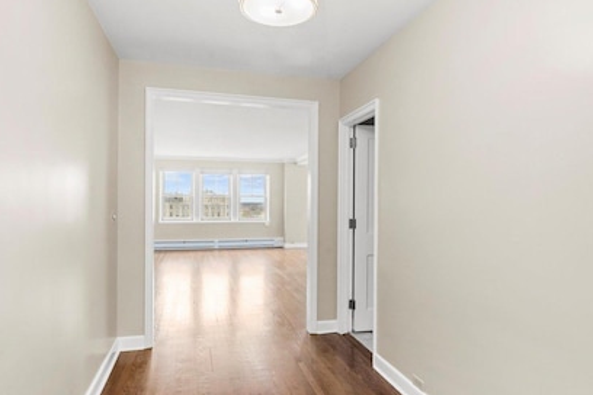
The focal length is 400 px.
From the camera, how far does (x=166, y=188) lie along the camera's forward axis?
33.7 ft

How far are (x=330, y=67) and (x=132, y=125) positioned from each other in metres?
1.74

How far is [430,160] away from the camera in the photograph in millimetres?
2364

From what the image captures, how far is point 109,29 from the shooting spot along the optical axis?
106 inches

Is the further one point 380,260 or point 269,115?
point 269,115

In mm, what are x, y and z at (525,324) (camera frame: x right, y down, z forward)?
(976, 543, 1670)

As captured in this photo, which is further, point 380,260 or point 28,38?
point 380,260

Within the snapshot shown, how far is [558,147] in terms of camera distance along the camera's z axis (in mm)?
1536

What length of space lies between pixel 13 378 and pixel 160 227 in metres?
9.12

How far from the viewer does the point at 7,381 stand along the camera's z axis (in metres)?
1.35

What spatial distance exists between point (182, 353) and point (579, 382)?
2.72 m

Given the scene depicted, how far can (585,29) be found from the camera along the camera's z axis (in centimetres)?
143

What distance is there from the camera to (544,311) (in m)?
1.58

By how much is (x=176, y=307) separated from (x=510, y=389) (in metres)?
3.82

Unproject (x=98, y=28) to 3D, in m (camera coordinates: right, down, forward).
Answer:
(-1.28, -1.09, 2.57)

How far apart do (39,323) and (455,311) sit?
1973mm

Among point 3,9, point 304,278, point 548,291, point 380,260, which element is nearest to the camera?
point 3,9

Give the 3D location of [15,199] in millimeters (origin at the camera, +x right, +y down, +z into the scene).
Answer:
(-996, 9, 1402)

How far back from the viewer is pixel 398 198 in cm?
271

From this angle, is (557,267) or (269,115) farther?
(269,115)

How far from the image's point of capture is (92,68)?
7.99 feet

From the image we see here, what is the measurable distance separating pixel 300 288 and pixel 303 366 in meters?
2.74

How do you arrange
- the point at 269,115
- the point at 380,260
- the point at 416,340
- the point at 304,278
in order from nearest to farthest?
1. the point at 416,340
2. the point at 380,260
3. the point at 269,115
4. the point at 304,278
